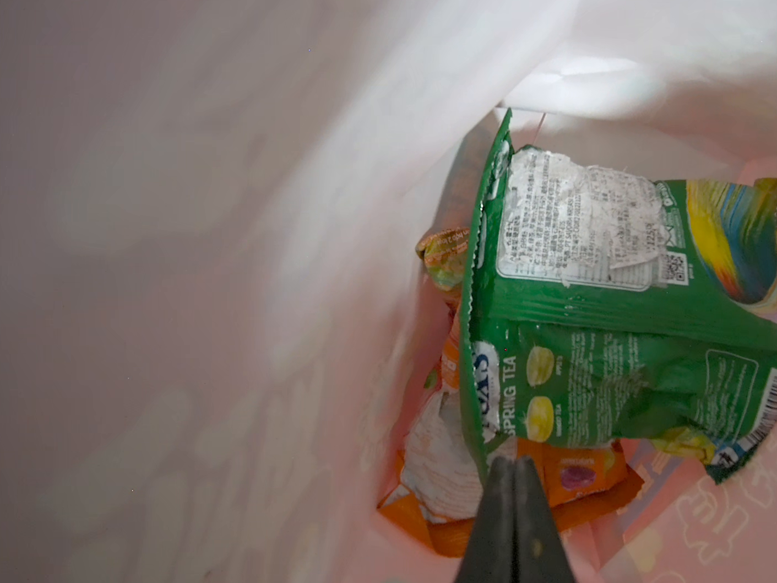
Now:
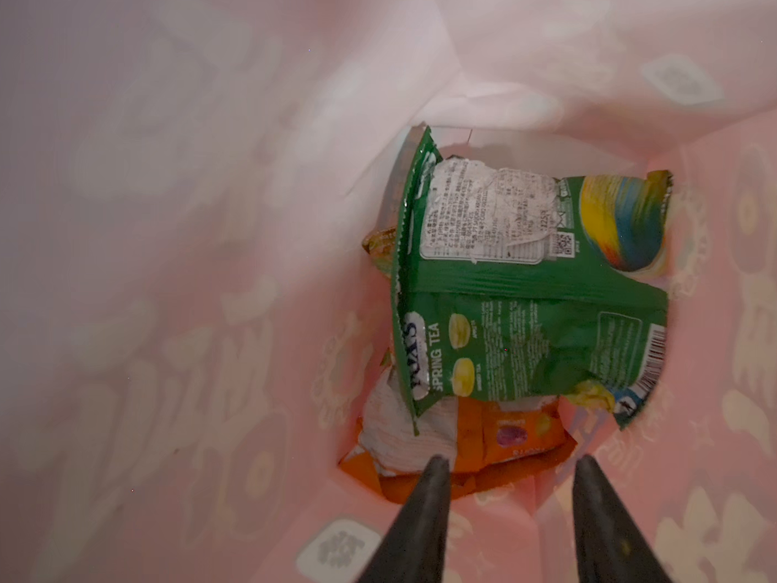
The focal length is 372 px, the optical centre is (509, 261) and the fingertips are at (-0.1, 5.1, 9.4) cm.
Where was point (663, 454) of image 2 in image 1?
out of view
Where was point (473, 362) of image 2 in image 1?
[552, 402]
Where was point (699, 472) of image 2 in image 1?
out of view
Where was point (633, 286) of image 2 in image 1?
[755, 323]
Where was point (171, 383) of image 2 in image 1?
[203, 487]
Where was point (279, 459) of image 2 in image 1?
[322, 526]
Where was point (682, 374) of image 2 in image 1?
out of view
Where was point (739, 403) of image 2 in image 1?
out of view
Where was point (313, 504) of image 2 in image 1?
[354, 567]
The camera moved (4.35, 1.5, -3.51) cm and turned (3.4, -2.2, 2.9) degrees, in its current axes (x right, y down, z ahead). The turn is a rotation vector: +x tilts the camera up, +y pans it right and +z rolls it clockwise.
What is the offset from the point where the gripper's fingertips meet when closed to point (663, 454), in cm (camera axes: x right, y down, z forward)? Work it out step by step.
Match in image 1: out of view, so can't triangulate
Depth: about 16.1 cm
Right of the camera: about 6.7 cm
Down from the camera: about 7.8 cm
Offset = (right, down, depth) - fingertips = (6.7, 7.8, 16.1) - (-0.1, 5.1, 9.4) = (6.8, 2.7, 6.7) cm
Between the fingers? no
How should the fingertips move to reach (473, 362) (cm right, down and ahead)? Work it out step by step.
Match in image 1: (552, 402)
Lens distortion: small
With the camera's turn undone = (552, 402) rotated by (-3.4, 2.2, -2.9) degrees = (576, 426)
Parallax in x = 576 - 473 = 103 px
Pixels from centre = 576 - 509 = 67 px
Depth = (focal length * move right - pixels from centre * move ahead) / parallax = (372 * 4.35 - 67 * (-3.51)) / 103 = (1618.2 - (-235.17)) / 103 = 1853.37 / 103 = 18.0 cm
Right of the camera: about -1.8 cm
Down from the camera: about 4.6 cm
Offset = (right, down, depth) - fingertips = (-1.8, 4.6, 18.0) - (-0.1, 5.1, 9.4) = (-1.7, -0.5, 8.6) cm
Between the fingers? no
